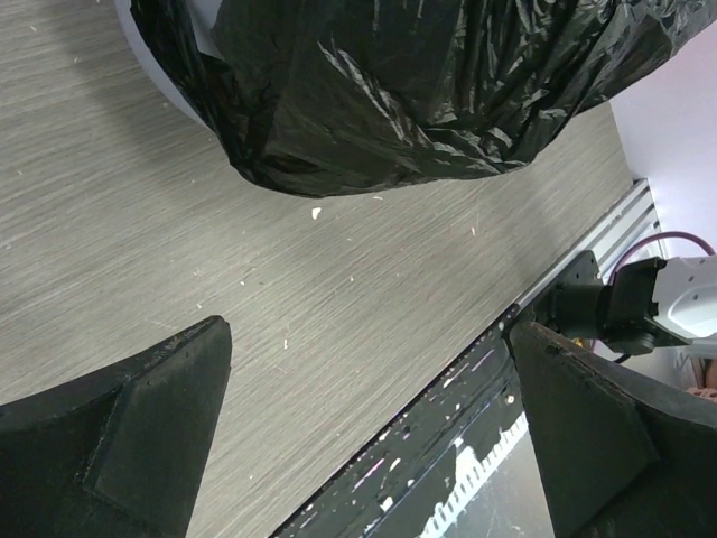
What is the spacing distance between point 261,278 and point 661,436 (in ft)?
1.044

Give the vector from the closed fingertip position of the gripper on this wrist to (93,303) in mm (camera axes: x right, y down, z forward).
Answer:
(-166, 2, 152)

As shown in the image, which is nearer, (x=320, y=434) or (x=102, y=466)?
(x=102, y=466)

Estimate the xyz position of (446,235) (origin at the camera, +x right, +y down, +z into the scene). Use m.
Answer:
(0.087, -0.033, 0.475)

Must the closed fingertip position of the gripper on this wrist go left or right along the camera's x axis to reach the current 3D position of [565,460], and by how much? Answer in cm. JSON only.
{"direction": "right", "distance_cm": 4.3}

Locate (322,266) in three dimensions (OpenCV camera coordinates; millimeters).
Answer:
(-29, -2, 395)

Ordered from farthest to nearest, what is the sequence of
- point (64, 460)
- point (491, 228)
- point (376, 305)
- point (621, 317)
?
point (491, 228), point (621, 317), point (376, 305), point (64, 460)

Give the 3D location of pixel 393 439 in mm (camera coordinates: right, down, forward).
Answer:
(32, 153, 430)

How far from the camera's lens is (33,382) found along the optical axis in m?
0.283

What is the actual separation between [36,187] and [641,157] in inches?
29.87

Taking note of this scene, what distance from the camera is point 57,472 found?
0.233 feet

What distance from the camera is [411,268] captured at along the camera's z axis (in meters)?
0.449

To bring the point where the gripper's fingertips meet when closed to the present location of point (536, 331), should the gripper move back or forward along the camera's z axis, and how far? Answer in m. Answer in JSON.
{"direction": "back", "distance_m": 0.020}

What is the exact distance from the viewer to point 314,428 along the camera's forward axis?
38.5 cm

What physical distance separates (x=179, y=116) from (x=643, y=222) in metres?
0.674

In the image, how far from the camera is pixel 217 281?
0.346m

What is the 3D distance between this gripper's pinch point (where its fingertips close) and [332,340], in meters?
0.253

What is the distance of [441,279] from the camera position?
0.471 meters

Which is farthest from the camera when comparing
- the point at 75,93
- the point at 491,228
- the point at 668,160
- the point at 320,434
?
the point at 668,160

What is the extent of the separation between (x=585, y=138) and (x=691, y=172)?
18.8cm

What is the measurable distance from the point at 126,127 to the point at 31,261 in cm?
10.0

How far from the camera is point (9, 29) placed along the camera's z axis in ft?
0.929

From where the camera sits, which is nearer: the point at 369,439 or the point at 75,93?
the point at 75,93

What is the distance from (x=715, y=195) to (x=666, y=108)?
14.5 centimetres

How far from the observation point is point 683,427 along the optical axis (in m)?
0.066

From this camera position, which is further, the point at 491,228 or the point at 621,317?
the point at 491,228

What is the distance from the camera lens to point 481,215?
50.7cm
